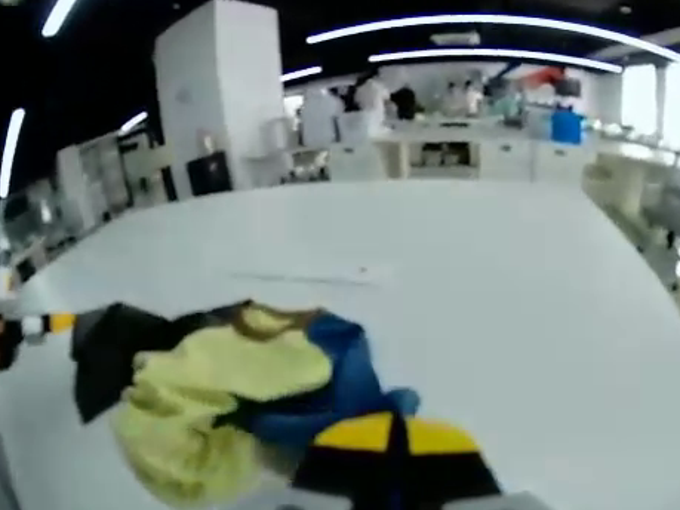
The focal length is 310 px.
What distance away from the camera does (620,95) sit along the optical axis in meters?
3.776

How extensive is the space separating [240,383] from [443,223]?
0.480 metres

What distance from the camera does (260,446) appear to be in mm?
225

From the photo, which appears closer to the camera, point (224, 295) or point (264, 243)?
point (224, 295)

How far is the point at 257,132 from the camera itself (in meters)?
2.938

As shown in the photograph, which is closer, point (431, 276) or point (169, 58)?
point (431, 276)

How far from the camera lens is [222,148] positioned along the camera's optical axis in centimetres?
268.2

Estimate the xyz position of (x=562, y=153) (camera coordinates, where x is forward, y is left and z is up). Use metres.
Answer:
(1.719, -1.545, 0.766)

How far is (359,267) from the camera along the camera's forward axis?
0.486 meters

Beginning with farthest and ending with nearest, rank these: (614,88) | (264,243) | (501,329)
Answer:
(614,88) → (264,243) → (501,329)

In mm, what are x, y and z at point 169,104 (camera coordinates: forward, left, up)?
(2656, 1857, 1578)

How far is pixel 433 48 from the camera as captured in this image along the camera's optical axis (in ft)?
17.209

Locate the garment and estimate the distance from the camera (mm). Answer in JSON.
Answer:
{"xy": [224, 392], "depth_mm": 274}

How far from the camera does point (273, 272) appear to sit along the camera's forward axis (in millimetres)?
526

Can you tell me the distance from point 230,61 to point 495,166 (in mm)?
2562

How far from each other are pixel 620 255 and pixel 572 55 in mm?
7092

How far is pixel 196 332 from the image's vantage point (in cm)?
38.8

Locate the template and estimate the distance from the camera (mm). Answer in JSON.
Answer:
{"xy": [313, 276], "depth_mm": 489}

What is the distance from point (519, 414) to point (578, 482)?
8.4cm
